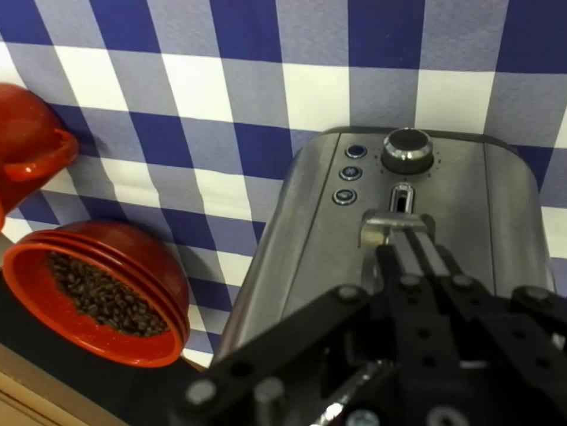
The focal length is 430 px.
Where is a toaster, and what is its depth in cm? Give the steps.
Position in the image: (442, 184)
Edges: (257, 247), (537, 190)
Size in pixels = √((537 − 257)² + (247 − 190)²) = 286 px
Actual size ≈ 14.6 cm
Depth = focal length × actual size ÷ size in pixels = 430 × 14.6 ÷ 286 = 22.0 cm
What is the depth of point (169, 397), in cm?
82.9
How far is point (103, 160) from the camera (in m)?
0.35
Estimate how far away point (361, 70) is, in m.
0.25
